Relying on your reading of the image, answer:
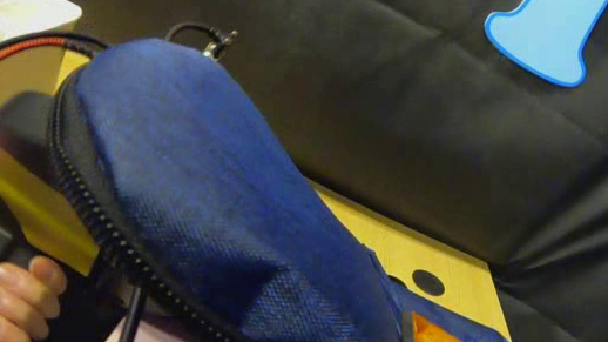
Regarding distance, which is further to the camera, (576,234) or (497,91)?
(576,234)

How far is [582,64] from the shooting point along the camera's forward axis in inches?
15.20

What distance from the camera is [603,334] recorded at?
515 millimetres

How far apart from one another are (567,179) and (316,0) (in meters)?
0.474

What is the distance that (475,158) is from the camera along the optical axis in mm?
493

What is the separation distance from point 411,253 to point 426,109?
0.790 ft

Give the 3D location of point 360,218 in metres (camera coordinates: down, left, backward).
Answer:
(0.081, -0.085, -0.561)

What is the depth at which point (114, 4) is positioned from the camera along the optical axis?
1.736 feet

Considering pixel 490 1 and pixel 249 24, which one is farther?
pixel 249 24

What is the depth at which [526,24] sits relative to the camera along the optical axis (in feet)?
1.272

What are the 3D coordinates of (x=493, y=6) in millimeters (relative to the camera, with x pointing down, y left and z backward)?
(-242, -231, -393)

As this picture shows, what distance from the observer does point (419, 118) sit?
0.491 meters

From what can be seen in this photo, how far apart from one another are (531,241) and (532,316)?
212 millimetres

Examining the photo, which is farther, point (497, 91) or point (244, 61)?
point (244, 61)

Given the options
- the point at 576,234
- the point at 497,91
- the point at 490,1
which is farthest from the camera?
the point at 576,234

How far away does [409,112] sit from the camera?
19.36 inches

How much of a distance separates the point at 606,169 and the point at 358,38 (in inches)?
17.35

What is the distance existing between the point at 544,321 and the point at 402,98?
57.4 cm

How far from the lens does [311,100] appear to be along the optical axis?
52.4 centimetres

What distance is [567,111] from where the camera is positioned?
422 mm

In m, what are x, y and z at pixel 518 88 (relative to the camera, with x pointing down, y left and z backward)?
(-0.126, -0.282, -0.431)

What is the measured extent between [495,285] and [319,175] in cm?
38.7

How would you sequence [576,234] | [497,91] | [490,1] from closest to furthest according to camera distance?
[490,1], [497,91], [576,234]
